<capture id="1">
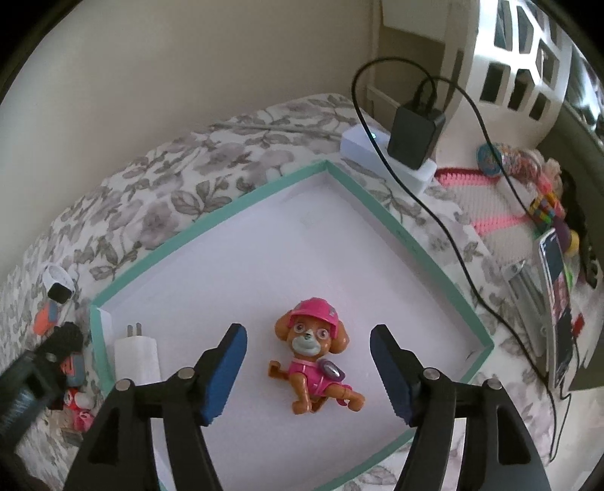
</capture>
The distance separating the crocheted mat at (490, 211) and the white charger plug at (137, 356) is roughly 419 millimeters.
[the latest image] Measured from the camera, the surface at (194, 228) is 187 millimeters away.
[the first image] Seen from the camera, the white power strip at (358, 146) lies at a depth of 234 millimeters.
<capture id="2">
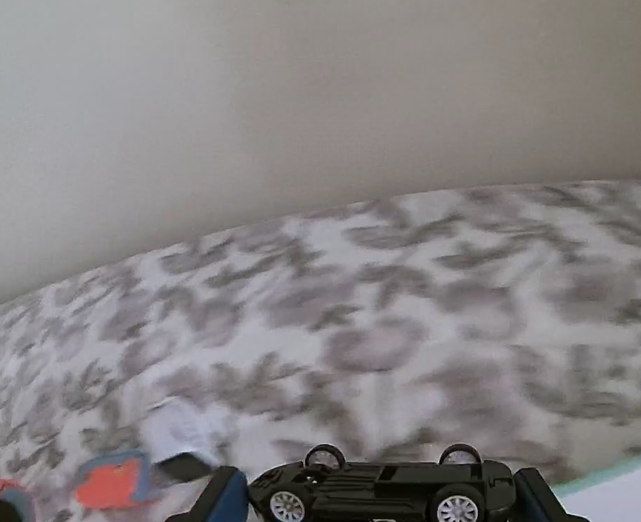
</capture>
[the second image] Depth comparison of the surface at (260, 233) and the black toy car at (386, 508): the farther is the surface at (260, 233).
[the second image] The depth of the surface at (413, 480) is 86 millimeters.
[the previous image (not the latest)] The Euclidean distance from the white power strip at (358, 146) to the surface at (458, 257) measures 161 millimeters.
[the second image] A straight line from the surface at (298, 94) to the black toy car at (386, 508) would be 362 millimeters long.
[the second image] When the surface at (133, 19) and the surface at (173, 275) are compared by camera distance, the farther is the surface at (173, 275).
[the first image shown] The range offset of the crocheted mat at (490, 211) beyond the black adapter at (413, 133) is 58 millimeters.
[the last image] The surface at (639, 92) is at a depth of 301 millimeters.
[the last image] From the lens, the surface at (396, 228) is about 355 millimeters away.
